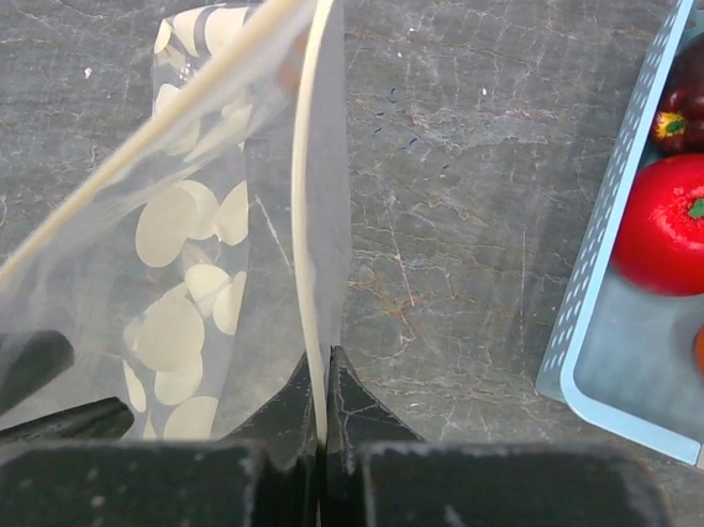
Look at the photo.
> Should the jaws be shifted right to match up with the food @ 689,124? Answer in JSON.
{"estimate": true}
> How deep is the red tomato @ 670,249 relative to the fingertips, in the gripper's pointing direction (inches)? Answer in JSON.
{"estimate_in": 3.8}
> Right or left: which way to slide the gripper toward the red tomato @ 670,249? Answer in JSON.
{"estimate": "right"}
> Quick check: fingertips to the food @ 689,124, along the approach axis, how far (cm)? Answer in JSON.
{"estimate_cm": 16.4}
